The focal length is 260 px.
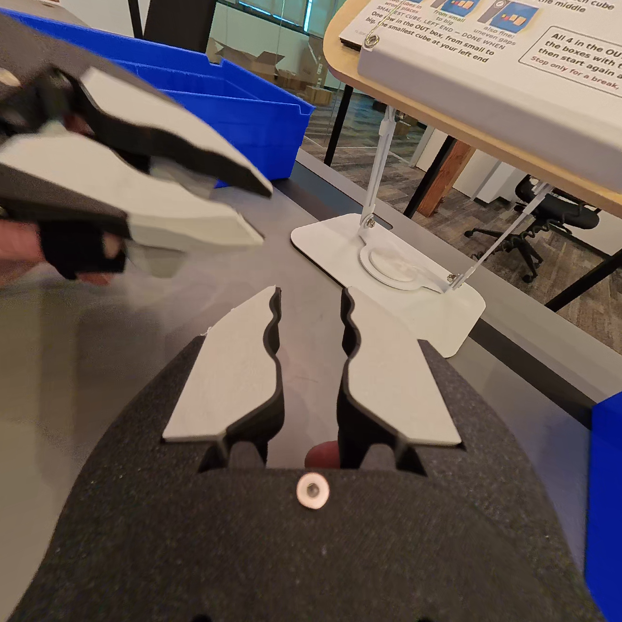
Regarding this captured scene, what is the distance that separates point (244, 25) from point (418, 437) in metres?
6.188

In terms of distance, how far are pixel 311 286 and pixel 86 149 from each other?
193mm

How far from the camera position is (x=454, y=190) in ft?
11.066

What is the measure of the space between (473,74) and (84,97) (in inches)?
8.88

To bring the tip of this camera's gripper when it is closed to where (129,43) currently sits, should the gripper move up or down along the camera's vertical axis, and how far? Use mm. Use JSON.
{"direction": "up", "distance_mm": 338}

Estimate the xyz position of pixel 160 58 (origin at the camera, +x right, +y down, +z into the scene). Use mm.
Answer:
(-213, -357, 369)

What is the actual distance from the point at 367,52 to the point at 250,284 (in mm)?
208

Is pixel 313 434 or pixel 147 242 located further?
pixel 313 434

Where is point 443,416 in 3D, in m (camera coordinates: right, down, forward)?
(0.034, 0.027, 0.067)

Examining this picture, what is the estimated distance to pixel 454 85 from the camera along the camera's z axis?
177mm

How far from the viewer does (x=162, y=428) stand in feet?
0.208

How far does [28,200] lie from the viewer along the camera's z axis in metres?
0.085

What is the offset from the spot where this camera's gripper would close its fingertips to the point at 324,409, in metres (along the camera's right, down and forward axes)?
(0.009, 0.080, 0.041)

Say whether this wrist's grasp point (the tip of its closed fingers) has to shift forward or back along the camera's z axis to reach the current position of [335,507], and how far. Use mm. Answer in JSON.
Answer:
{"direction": "back", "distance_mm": 96}

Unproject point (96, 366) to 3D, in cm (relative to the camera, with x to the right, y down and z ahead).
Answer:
(-13.4, 3.5, 16.3)

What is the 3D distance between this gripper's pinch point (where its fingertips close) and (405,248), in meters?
0.276

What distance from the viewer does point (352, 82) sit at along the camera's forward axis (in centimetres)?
23.2

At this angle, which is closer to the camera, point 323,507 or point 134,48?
point 323,507

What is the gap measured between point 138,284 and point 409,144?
5572 millimetres

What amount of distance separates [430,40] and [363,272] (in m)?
0.196

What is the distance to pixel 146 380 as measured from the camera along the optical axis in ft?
0.542

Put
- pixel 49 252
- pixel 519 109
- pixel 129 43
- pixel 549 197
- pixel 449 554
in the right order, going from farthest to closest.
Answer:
pixel 549 197, pixel 129 43, pixel 519 109, pixel 49 252, pixel 449 554

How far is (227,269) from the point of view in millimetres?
252

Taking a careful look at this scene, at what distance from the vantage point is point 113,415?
148 millimetres

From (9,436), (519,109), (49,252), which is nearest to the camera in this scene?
(49,252)

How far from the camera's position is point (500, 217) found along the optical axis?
315.7cm

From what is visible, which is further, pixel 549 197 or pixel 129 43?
pixel 549 197
